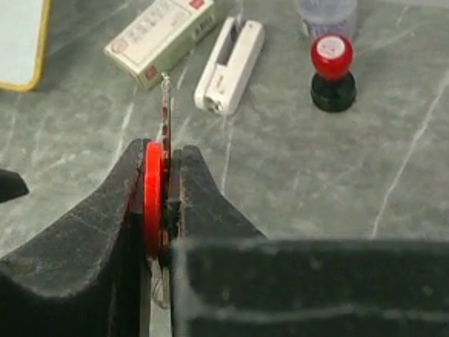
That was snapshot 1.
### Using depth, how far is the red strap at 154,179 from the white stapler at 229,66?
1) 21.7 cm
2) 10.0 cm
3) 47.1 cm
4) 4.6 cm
3) 47.1 cm

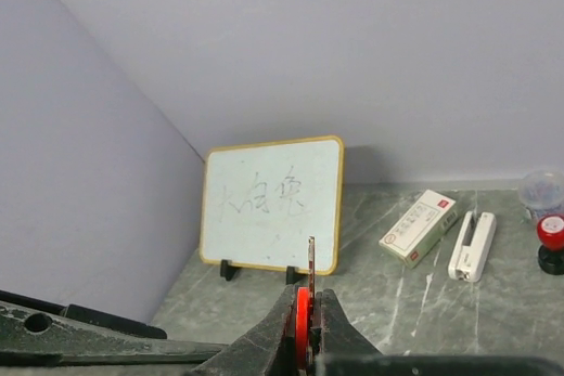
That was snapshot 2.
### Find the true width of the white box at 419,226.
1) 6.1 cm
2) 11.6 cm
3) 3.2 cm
1) 6.1 cm

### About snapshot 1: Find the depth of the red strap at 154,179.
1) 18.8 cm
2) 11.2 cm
2) 11.2 cm

